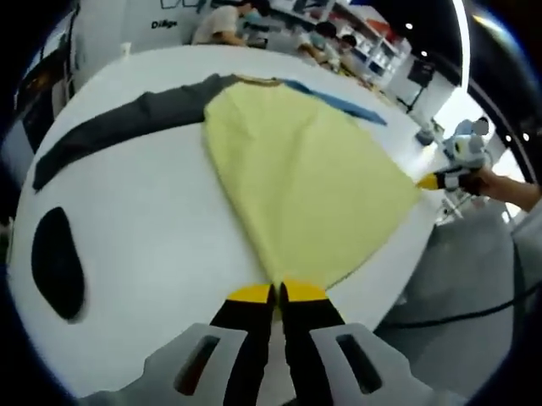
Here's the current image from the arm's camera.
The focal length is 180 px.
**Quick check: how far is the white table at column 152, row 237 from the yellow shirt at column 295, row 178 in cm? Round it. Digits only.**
15

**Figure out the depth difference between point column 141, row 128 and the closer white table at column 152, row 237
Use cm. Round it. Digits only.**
6

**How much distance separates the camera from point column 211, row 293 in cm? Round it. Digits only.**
11

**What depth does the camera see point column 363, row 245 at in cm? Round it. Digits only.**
17

